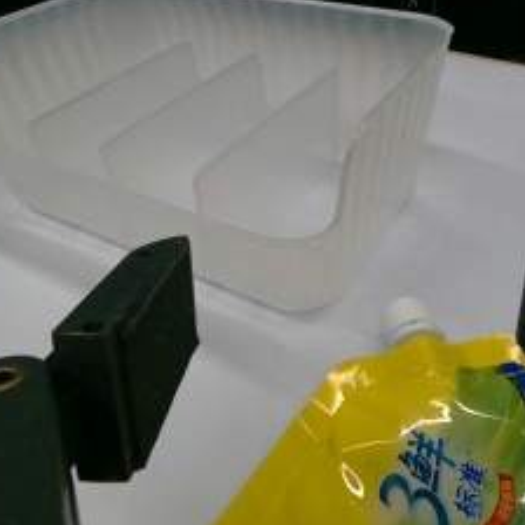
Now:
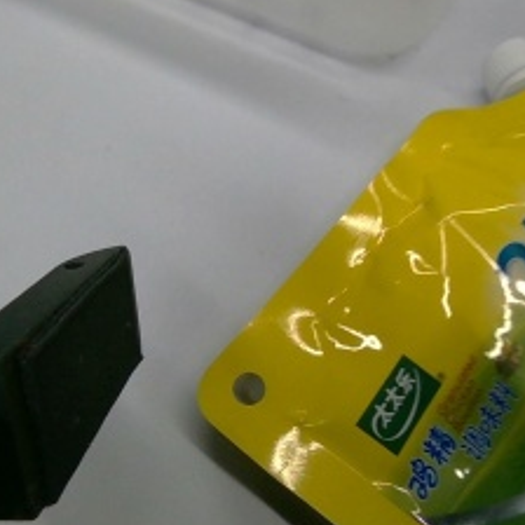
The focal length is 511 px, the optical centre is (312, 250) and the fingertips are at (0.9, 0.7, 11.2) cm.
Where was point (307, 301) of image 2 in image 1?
out of view
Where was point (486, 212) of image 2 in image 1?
[374, 445]
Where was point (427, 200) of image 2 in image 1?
[330, 438]
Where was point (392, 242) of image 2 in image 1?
[302, 475]
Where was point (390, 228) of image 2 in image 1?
[301, 463]
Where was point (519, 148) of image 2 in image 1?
[399, 392]
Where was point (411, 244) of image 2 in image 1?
[316, 477]
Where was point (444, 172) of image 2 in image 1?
[343, 413]
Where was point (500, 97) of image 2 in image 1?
[392, 344]
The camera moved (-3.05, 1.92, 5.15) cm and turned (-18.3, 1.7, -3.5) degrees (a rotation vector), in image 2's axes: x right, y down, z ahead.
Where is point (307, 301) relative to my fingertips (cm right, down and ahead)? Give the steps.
In image 1: out of view, so can't triangulate
Estimated depth ~ 11.6 cm
Right of the camera = (x - centre x) * depth / focal length = (307 - 312) * 11.6 / 511 = -0.1 cm
Down from the camera = (y - centre y) * depth / focal length = (301 - 250) * 11.6 / 511 = 1.2 cm
From the fingertips = (right, down, depth) - fingertips = (-0.1, 1.2, 11.6) - (0.9, 0.7, 11.2) = (-1.0, 0.5, 0.4) cm
If I closed now, would that point be between the fingertips? yes
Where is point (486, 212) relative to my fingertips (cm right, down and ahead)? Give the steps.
In image 1: (374, 445)
Lens distortion: small
Corrected for the turn = (374, 445) rotated by (18.3, -1.7, 3.5) degrees = (349, 276)
Shift in x = 349 - 486 = -137 px
Pixels from centre = 349 - 312 = 37 px
Depth = (focal length * move right - pixels from centre * move ahead) / shift = (511 * (-3.05) - 37 * 5.15) / (-137) = (-1558.55 - 190.55) / (-137) = -1749.1 / (-137) = 12.8 cm
Right of the camera = (x - centre x) * depth / focal length = (486 - 312) * 12.8 / 511 = 4.4 cm
Down from the camera = (y - centre y) * depth / focal length = (212 - 250) * 12.8 / 511 = -1.0 cm
From the fingertips = (right, down, depth) - fingertips = (4.4, -1.0, 12.8) - (0.9, 0.7, 11.2) = (3.5, -1.7, 1.6) cm
If I closed now, would that point be between the fingertips? no
